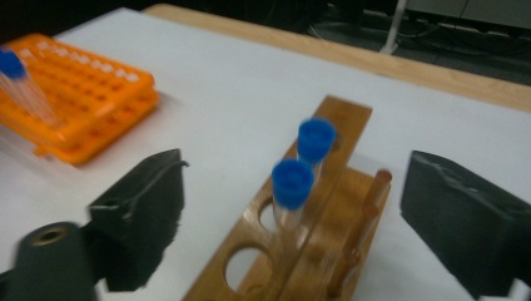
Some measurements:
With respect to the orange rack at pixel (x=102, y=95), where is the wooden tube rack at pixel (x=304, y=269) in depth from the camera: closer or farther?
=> closer
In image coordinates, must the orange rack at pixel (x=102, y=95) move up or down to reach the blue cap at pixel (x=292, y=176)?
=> down
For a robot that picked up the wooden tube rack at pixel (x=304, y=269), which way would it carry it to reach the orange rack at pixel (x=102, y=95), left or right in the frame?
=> left
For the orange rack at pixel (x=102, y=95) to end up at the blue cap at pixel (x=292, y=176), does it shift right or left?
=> right
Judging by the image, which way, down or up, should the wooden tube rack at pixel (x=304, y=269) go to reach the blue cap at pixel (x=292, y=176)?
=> up
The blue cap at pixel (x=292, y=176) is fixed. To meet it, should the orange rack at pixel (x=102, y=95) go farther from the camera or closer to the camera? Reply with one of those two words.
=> closer
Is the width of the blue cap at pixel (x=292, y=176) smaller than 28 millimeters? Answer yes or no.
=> yes
